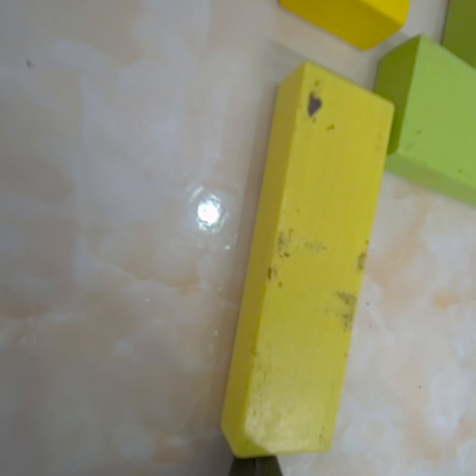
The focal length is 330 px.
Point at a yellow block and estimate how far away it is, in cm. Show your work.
Pixel: (330, 130)
Edge pixels: (250, 255), (362, 275)
Span in the image = √((362 − 250)² + (275 − 255)²) = 114 px
True span ≈ 2.9 cm
Distance from the camera = focal length × true span / span in the image = 330 × 2.9 / 114 = 8.4 cm
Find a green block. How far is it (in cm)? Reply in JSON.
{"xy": [464, 132], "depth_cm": 9.7}
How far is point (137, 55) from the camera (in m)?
0.07
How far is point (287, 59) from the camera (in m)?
0.09
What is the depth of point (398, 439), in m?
0.12
